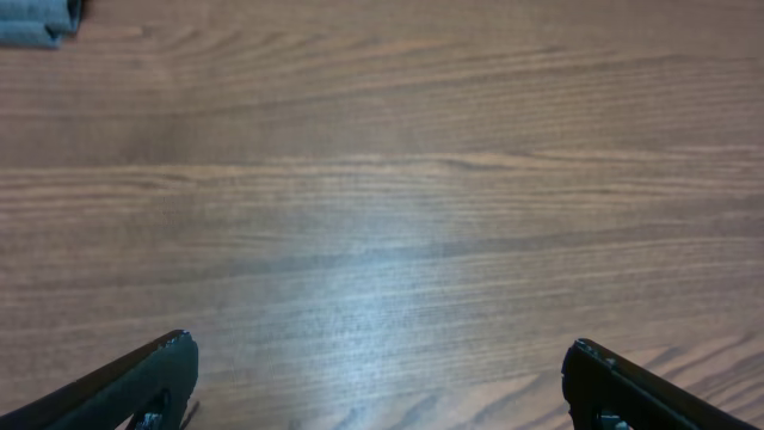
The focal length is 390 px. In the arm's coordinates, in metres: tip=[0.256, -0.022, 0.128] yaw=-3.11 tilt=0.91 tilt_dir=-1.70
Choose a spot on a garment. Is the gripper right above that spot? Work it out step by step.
Garment: pixel (36, 19)
Spot straight below the gripper: (331, 377)
Error right in the picture ≈ -0.210 m
Error up in the picture ≈ 0.213 m
Picture right, in the arm's axes = (cos(yaw), sin(yaw)) = (cos(-3.11), sin(-3.11)) = (-1.000, -0.032)
Picture up, in the arm's axes = (-sin(yaw), cos(yaw)) = (0.032, -1.000)
Move = error right × picture right + error up × picture up = -0.210 × (-1.000, -0.032) + 0.213 × (0.032, -1.000) = (0.217, -0.206) m
New position = tip + move = (0.256, -0.022) + (0.217, -0.206) = (0.473, -0.228) m
Length of the move = √(0.217² + (-0.206)²) = 0.299 m
Lined up (within 0.02 m)? 0.299 ≥ 0.02, so no
